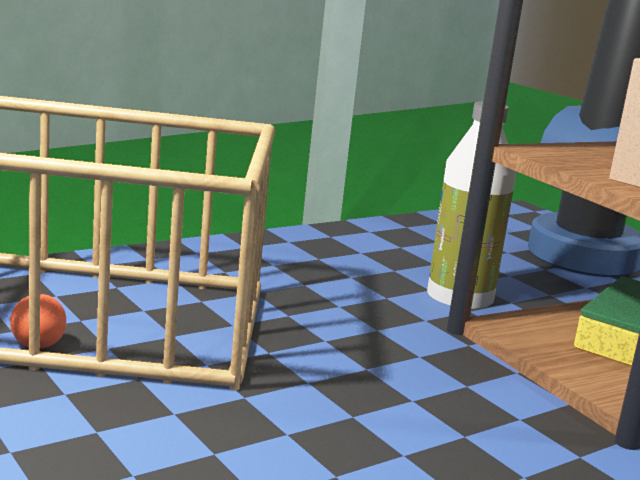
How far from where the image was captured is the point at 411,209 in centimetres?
340.7

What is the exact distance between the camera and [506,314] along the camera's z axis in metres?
0.814

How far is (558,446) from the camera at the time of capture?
2.061 ft

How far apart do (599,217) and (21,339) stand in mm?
601

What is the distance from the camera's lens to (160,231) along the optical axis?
9.444ft

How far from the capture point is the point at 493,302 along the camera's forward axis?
87.1 cm

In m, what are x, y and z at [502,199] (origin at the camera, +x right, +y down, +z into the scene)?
(0.161, -0.036, 0.824)

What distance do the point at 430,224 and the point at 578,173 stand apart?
0.414 meters

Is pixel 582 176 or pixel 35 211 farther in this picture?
pixel 582 176

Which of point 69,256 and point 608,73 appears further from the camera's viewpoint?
point 608,73

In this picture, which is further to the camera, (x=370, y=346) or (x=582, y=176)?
(x=370, y=346)

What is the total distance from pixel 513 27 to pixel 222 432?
371 millimetres

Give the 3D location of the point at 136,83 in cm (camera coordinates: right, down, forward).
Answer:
(-77.1, -65.8, 391.7)

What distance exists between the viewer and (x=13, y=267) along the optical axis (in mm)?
829

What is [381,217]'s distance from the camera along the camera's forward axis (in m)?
1.096

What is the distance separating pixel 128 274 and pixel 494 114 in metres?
0.344

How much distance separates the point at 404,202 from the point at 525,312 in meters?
2.675

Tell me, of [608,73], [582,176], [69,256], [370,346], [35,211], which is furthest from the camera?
[608,73]

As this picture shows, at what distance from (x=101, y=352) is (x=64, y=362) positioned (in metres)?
0.027

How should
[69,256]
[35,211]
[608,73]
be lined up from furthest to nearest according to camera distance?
1. [608,73]
2. [69,256]
3. [35,211]

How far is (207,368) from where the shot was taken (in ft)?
2.150

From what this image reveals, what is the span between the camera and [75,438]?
0.575 metres

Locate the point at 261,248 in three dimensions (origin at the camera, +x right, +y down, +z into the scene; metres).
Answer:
(-0.051, 0.007, 0.816)
